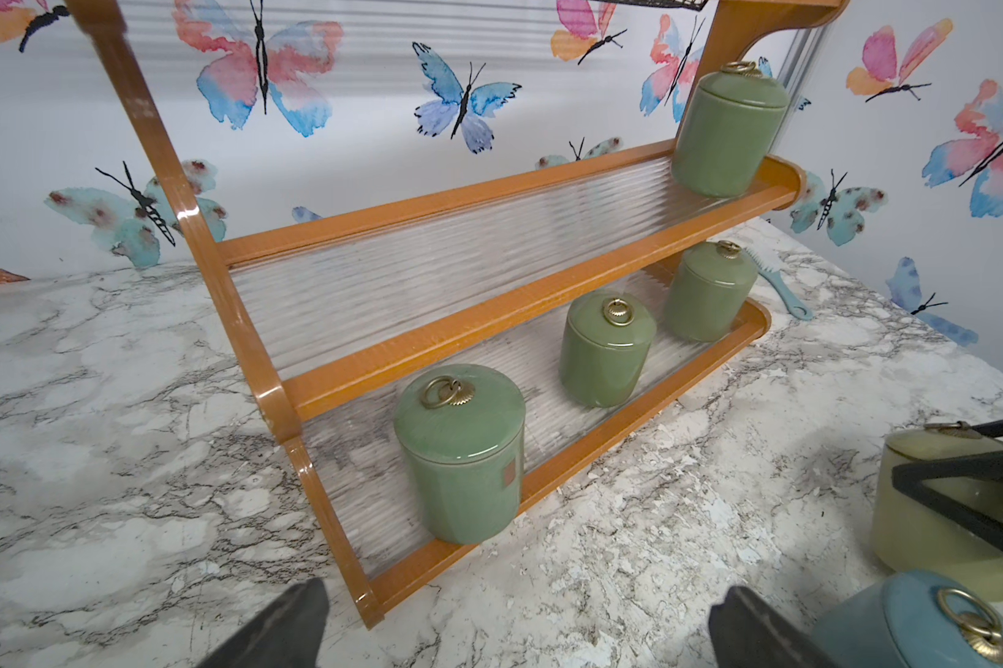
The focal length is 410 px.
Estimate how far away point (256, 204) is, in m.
0.48
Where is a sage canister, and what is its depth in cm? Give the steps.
Position in the image: (462, 407)
Edges: (404, 454), (523, 454)
Apparent span = 523 - 404 = 119 px
Physical span ≈ 6.8 cm
Depth = focal length × physical span / apparent span = 410 × 6.8 / 119 = 23.4 cm
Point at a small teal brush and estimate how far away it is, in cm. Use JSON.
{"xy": [801, 310], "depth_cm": 54.5}
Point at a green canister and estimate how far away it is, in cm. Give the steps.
Position in the image: (609, 333)
Edges: (590, 405), (619, 292)
Apparent span = √((619 - 590)² + (405 - 292)²) = 117 px
Physical span ≈ 9.5 cm
Depth = focal length × physical span / apparent span = 410 × 9.5 / 117 = 33.3 cm
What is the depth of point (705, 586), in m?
0.30
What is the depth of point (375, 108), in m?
0.47
